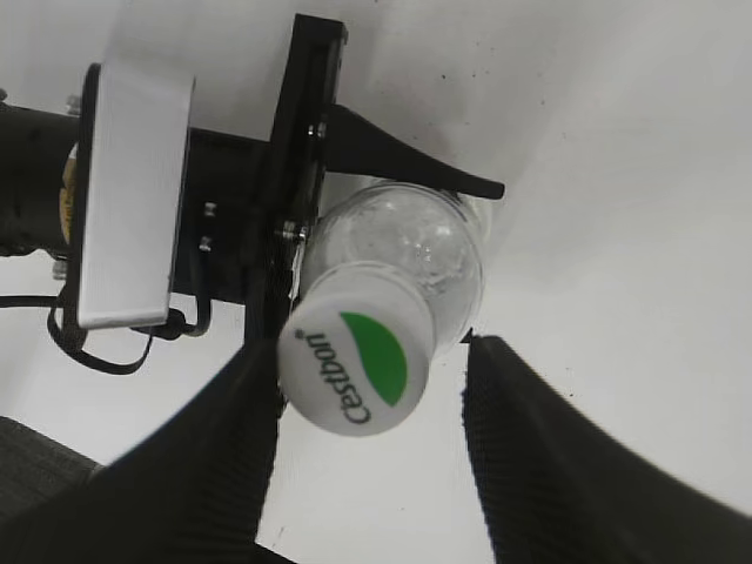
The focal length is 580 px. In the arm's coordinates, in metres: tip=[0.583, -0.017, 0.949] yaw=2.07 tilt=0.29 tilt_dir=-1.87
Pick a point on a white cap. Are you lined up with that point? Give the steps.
White cap: at (355, 366)
Spot straight below the gripper: (373, 381)
Error right in the picture ≈ -0.002 m
Error up in the picture ≈ 0.006 m
Picture right, in the arm's axes = (cos(yaw), sin(yaw)) = (cos(2.07), sin(2.07)) = (-0.479, 0.878)
Picture up, in the arm's axes = (-sin(yaw), cos(yaw)) = (-0.878, -0.479)
Move = error right * picture right + error up * picture up = -0.002 * (-0.479, 0.878) + 0.006 * (-0.878, -0.479) = (-0.004, -0.005) m
Target = tip + move = (0.583, -0.017) + (-0.004, -0.005) = (0.579, -0.022) m
Distance to move = sqrt((-0.004)^2 + (-0.005)^2) = 0.006 m
Lined up (within 0.02 m)? 0.006 < 0.02, so yes
